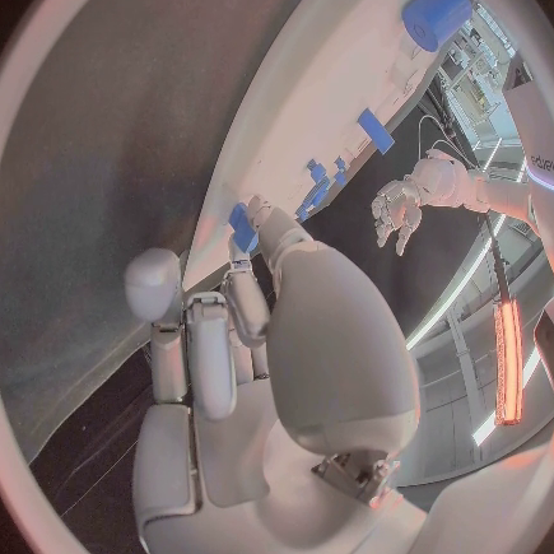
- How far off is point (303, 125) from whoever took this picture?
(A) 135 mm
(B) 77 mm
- B
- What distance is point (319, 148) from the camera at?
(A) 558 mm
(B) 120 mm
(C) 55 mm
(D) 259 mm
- B
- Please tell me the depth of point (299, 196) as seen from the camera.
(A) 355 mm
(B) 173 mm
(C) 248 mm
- C
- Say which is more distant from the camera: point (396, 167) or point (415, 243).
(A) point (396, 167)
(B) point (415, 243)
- B
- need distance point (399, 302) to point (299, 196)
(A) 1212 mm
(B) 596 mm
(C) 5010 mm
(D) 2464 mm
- A
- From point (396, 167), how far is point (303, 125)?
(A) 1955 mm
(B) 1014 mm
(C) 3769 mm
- B
